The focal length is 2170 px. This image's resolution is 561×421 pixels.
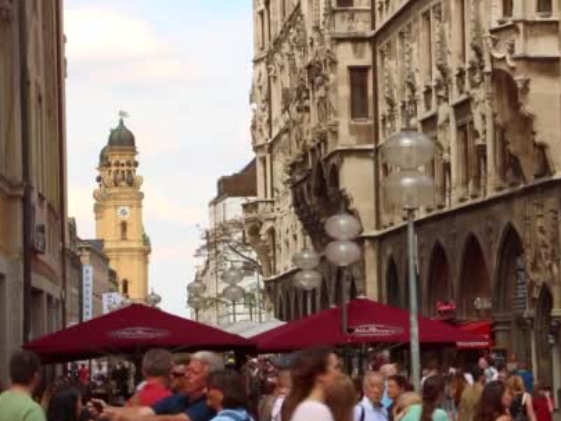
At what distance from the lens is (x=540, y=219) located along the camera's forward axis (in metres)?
49.4

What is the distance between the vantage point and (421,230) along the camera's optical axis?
2492 inches

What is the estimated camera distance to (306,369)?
426 inches

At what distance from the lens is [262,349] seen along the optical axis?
95.5 feet

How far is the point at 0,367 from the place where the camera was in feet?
141

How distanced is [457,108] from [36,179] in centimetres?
1124

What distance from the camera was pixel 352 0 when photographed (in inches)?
2877

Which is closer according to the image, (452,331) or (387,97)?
(452,331)

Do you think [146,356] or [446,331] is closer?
[146,356]

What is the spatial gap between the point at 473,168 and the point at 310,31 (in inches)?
963

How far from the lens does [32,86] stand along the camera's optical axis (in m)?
54.4

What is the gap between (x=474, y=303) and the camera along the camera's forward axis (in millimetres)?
57310

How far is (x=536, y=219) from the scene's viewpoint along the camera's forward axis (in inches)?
1950

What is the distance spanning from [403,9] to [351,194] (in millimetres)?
8861

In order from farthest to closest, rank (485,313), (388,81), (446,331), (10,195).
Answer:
(388,81) → (485,313) → (10,195) → (446,331)

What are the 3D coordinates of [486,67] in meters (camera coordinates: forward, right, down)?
(51.97, 4.94, -3.43)

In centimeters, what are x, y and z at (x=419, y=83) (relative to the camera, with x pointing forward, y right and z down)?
(6278, 401, -367)

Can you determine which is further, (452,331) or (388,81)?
(388,81)

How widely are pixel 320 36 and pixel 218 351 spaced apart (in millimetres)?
47215

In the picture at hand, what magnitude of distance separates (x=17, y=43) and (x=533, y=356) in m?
14.2

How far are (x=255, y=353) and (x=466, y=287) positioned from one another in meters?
27.8

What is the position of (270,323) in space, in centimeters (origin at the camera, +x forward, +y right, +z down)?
(4243, -19, 221)

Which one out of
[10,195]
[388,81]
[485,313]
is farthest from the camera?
[388,81]
